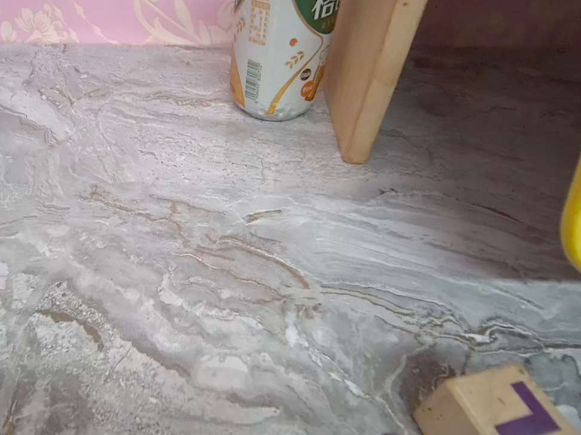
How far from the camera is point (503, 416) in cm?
15.3

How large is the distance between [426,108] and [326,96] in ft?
0.241

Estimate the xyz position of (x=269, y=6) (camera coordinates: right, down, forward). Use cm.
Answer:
(-1.5, -11.6, 24.5)

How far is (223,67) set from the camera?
1.156 feet

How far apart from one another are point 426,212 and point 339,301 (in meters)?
0.085

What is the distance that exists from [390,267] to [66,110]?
0.810 ft

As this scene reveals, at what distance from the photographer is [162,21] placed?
0.390 meters

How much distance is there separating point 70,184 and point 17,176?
37 millimetres

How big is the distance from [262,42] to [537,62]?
269mm

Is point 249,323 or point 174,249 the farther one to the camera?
point 174,249

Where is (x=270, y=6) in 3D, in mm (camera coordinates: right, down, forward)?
(-14, -116, 245)

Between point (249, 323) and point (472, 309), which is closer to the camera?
point (249, 323)

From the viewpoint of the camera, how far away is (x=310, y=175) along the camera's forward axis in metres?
0.269

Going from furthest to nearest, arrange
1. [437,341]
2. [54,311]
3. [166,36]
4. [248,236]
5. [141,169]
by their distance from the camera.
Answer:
[166,36] > [141,169] > [248,236] > [437,341] > [54,311]

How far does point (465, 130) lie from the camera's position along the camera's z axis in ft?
1.075

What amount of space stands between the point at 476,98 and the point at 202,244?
9.99 inches

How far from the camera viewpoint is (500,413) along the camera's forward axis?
15.3 centimetres

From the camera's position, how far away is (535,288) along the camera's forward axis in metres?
0.237

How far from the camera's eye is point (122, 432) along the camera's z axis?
0.144m

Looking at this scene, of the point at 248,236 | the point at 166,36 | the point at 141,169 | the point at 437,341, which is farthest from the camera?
the point at 166,36

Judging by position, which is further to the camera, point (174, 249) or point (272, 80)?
point (272, 80)

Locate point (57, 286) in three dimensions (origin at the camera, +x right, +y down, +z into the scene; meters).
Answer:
(-0.116, 0.033, 0.179)

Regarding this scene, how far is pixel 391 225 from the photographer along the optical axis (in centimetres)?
25.0
